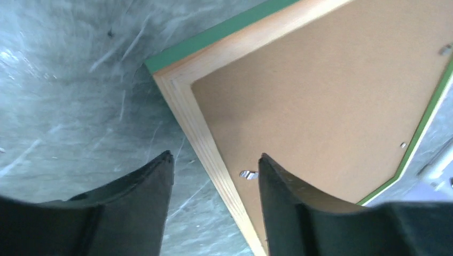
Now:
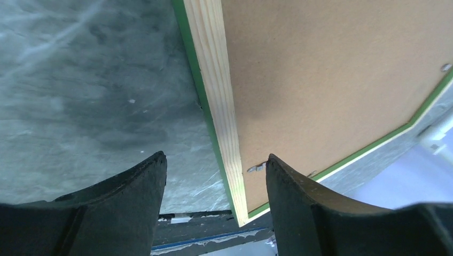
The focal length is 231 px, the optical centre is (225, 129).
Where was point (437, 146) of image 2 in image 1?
[436, 183]
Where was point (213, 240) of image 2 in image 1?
out of view
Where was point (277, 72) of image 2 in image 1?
hidden
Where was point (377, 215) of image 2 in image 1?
on the gripper
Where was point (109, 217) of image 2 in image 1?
on the gripper
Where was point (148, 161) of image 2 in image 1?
on the gripper
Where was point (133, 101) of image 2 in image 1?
[198, 226]
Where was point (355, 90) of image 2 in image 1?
[330, 182]
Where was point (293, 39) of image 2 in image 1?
hidden
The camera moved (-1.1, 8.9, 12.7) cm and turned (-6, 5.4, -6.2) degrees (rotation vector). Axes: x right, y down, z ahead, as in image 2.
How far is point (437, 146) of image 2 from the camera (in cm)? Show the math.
Same point in image 1: (436, 183)
Lens distortion: small
Corrected for the turn = (436, 183) rotated by (6, -5.4, 6.2) degrees = (390, 174)
Shift in x = 390 - 437 = -47 px
Pixels from centre = 390 - 225 = 165 px
Depth = (focal length * move right - pixels from centre * move ahead) / shift = (231 * (-1.1) - 165 * 12.7) / (-47) = (-254.1 - 2095.5) / (-47) = -2349.6 / (-47) = 50.0 cm
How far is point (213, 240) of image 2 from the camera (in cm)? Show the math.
Same point in image 1: out of view, so can't triangulate
Depth by eye ~ 35.4 cm
